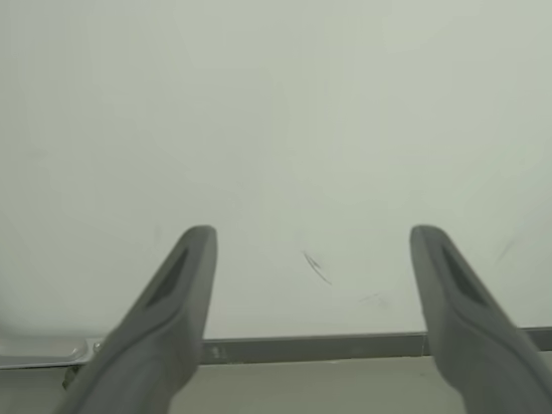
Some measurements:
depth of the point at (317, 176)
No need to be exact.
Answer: About 603 mm
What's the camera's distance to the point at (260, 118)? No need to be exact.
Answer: About 568 mm
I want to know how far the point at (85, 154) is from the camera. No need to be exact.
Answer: About 605 mm
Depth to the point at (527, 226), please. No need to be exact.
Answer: About 620 mm
